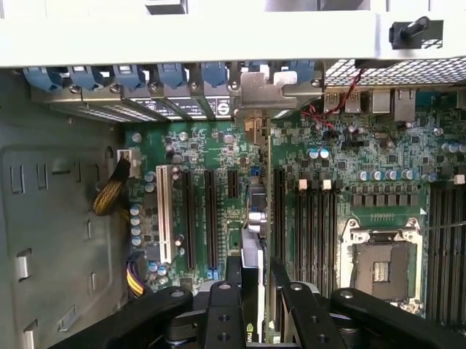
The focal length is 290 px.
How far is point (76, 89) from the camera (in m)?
0.143
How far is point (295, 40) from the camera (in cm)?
10.2
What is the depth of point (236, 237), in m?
0.263
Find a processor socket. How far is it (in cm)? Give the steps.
Pixel: (381, 265)
Edge pixels: (339, 263), (421, 265)
Size in the image = √((421 − 339)² + (265 − 263)²) = 82 px
Real size ≈ 7.7 cm
Depth = focal length × real size ÷ size in the image = 290 × 7.7 ÷ 82 = 27.2 cm
